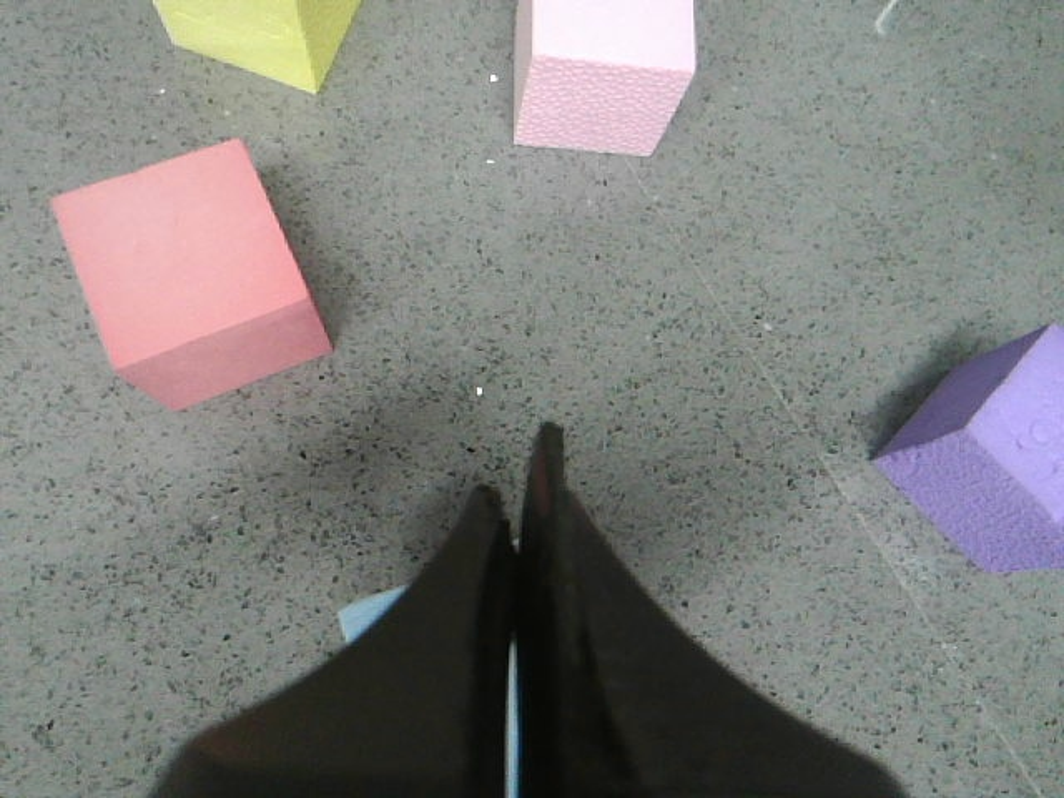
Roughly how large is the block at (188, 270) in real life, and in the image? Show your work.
Physical size ≈ 8.0 cm
Edge pixels: (150, 167), (233, 388)
Apparent size = √((233 − 150)² + (388 − 167)²) = 236 px
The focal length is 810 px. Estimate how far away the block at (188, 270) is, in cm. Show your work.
Distance = focal length × physical size ÷ apparent size = 810 × 8.0 ÷ 236 = 27.5 cm
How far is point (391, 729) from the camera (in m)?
0.06
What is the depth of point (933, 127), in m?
0.38
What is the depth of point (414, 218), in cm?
33.1
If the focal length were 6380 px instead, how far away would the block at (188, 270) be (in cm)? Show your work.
Distance = focal length × physical size ÷ apparent size = 6380 × 8.0 ÷ 236 = 216.3 cm
